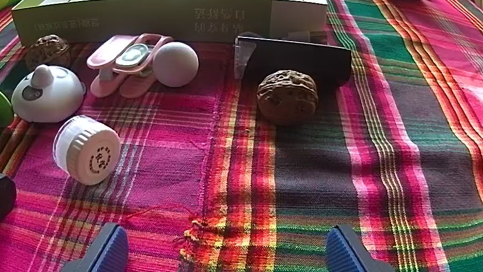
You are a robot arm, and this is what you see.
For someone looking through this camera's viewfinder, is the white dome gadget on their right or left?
left
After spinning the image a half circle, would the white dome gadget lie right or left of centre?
right
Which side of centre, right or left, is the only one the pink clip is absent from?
right
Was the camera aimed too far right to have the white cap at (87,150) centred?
yes
